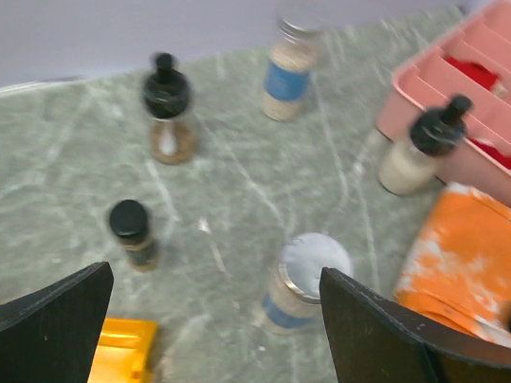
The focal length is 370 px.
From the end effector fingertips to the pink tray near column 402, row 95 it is 0.435 m.
